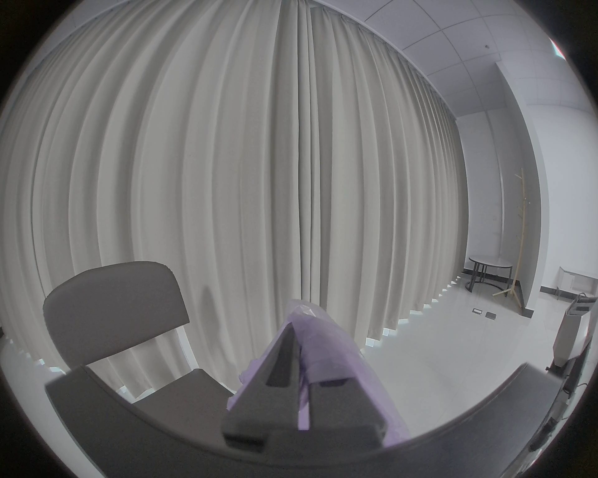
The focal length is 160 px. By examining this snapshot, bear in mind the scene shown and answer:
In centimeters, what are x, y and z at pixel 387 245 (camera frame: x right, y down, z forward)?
(55.2, 3.5, 94.0)

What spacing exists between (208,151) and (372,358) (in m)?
1.438

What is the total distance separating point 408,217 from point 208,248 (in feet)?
3.939

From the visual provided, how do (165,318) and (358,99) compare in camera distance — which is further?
(358,99)

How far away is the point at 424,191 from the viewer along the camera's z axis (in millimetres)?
1130

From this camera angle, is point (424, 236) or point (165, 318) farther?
point (424, 236)

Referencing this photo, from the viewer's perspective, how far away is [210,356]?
0.633 m

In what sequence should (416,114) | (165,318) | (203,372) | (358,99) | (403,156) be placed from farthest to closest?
(416,114)
(403,156)
(358,99)
(203,372)
(165,318)

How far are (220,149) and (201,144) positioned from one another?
0.079 metres

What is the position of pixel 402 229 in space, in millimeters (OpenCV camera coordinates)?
(721, -73, 1016)

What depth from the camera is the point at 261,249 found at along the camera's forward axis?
59.9cm

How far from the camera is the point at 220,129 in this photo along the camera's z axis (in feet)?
1.650

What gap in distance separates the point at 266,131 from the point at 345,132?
1.453 ft

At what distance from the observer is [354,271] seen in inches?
35.47

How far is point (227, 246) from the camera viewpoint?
0.594 meters

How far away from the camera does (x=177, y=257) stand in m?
0.543

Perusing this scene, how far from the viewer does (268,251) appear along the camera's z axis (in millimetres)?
639

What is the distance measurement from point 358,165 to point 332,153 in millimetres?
192

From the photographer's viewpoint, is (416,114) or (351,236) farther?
(416,114)

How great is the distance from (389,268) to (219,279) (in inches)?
37.63

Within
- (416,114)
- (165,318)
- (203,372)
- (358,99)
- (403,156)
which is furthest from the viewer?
(416,114)

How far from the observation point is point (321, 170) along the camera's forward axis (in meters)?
0.765

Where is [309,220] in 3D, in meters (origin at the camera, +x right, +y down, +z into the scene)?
(0.039, -0.081, 0.651)
